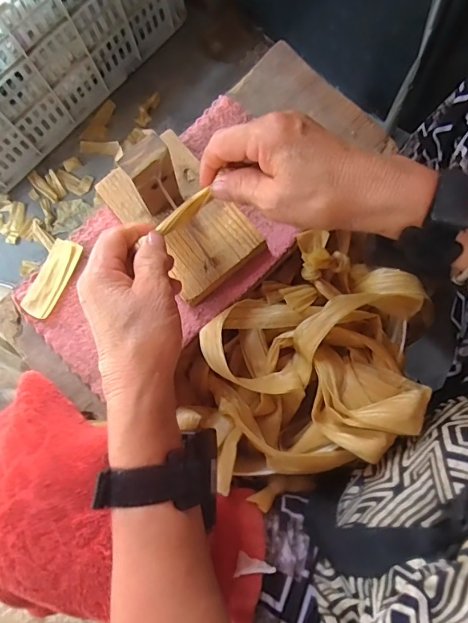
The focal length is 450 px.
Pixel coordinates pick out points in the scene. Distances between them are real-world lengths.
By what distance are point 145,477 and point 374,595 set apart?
0.17 meters

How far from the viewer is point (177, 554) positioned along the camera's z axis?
0.861 ft

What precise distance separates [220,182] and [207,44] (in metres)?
0.63

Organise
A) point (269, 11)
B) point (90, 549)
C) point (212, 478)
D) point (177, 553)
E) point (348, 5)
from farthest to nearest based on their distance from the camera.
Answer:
point (269, 11) > point (348, 5) > point (212, 478) > point (90, 549) > point (177, 553)

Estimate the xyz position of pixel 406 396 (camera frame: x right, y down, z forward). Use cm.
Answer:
(14.0, 7.0, 37.1)

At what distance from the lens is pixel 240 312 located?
41.6 cm

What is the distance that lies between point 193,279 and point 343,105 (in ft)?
0.73

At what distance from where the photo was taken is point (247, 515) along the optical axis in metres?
0.38

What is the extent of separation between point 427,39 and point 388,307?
0.30 metres

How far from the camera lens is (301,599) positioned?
14.19 inches

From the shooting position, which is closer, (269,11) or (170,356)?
(170,356)

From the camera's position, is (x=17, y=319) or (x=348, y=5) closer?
(x=17, y=319)

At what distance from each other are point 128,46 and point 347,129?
0.53 metres

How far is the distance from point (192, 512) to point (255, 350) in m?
0.19

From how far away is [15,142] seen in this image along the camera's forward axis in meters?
0.74

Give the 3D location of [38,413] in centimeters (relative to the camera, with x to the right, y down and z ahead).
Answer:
(-15.2, 7.9, 35.4)

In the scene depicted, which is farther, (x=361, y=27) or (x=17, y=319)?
(x=361, y=27)

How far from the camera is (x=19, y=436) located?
33.3 centimetres

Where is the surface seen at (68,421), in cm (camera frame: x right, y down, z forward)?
(-13.2, 8.8, 36.2)

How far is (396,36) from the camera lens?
1.877 feet

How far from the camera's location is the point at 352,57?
2.138 ft

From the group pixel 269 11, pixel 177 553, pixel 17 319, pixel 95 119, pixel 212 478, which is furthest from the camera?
pixel 95 119

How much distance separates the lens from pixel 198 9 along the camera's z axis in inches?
32.72
